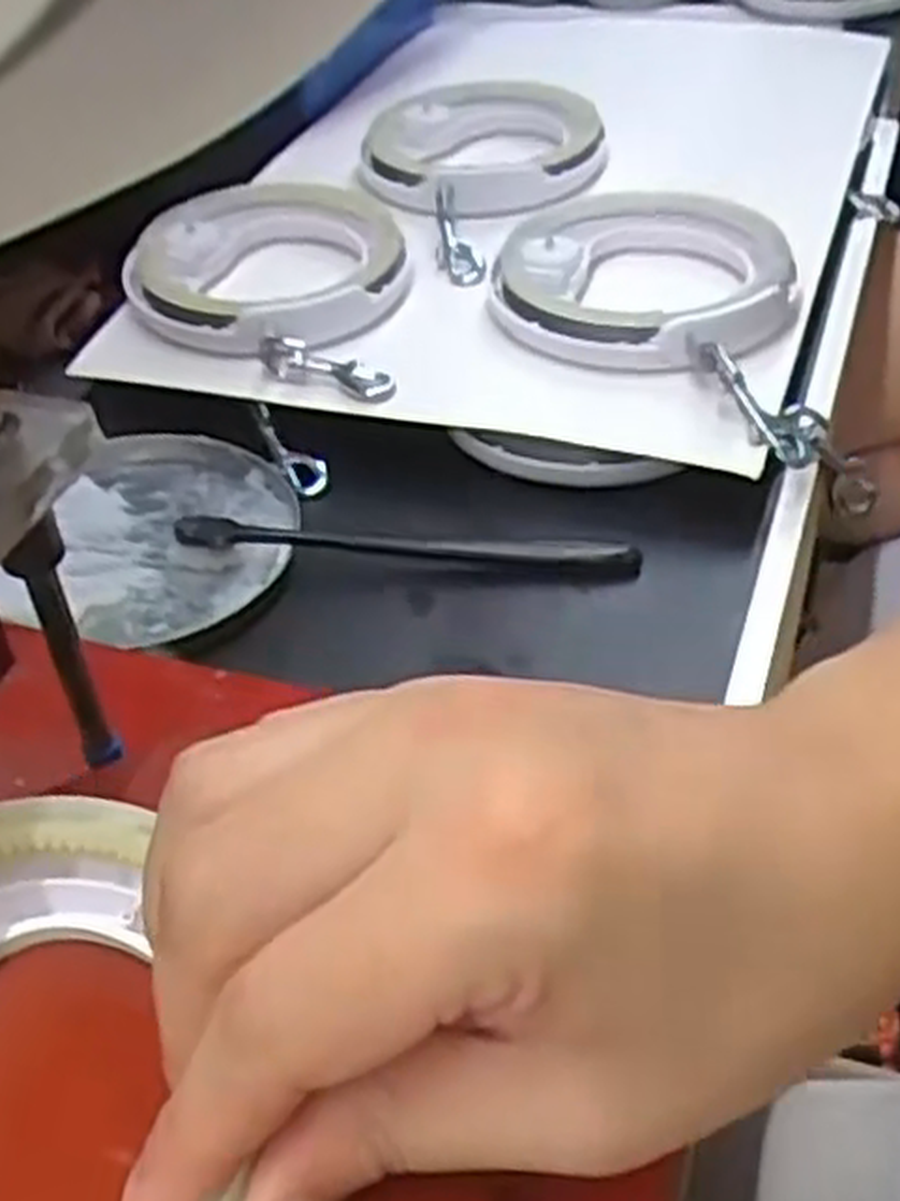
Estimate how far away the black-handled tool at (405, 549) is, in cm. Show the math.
Edge pixels: (173, 528), (641, 564)
Actual span across the view ≈ 17.8 cm
Span in the image = √((641 - 173)² + (564 - 528)²) = 469 px
Focal length ≈ 1240 px
Distance from the camera = focal length × actual span / span in the image = 1240 × 17.8 / 469 = 47.1 cm
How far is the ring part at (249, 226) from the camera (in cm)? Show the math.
Edge pixels: (123, 286), (405, 247)
Actual span across the view ≈ 13.5 cm
Span in the image = √((405 - 123)² + (286 - 247)²) = 285 px
Distance from the camera = focal length × actual span / span in the image = 1240 × 13.5 / 285 = 58.7 cm
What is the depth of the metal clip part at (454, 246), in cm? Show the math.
Edge pixels: (437, 185), (479, 283)
Actual span across the view ≈ 5.2 cm
Span in the image = √((479 - 437)² + (283 - 185)²) = 107 px
Distance from the camera = focal length × actual span / span in the image = 1240 × 5.2 / 107 = 60.3 cm
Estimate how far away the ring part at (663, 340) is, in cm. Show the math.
Edge pixels: (491, 278), (798, 278)
Actual span across the view ≈ 13.7 cm
Span in the image = 798 - 491 = 307 px
Distance from the camera = focal length × actual span / span in the image = 1240 × 13.7 / 307 = 55.3 cm
